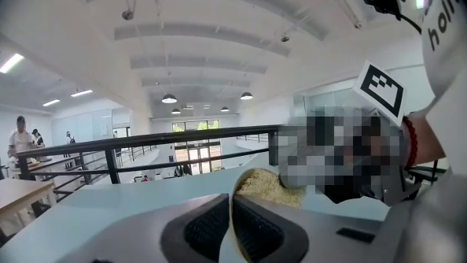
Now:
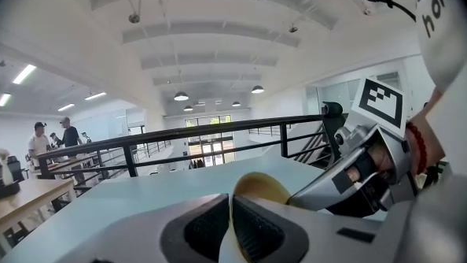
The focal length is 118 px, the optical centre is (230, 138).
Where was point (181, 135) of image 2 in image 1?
[168, 139]
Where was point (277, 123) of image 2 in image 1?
[265, 130]
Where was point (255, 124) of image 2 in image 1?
[243, 131]
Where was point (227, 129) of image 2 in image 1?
[215, 135]
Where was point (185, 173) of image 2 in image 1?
[173, 178]
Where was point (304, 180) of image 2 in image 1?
hidden
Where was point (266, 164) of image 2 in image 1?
hidden
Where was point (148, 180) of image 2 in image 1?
[131, 188]
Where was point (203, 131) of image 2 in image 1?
[190, 136]
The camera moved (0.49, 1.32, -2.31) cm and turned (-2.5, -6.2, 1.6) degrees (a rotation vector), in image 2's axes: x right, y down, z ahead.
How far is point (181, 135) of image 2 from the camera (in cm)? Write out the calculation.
In image 1: (168, 139)
Lens distortion: small
With the camera's turn undone = (168, 139) rotated by (2.5, 6.2, -1.6) degrees = (183, 135)
Disparity in x = 183 - 181 = 2 px, too small to triangulate
Estimated depth ≈ 84.6 cm
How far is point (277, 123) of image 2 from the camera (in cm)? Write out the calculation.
In image 1: (265, 130)
Lens distortion: small
With the camera's turn undone = (265, 130) rotated by (2.5, 6.2, -1.6) degrees = (279, 123)
Disparity in x = 279 - 277 = 2 px, too small to triangulate
Estimated depth ≈ 103.7 cm
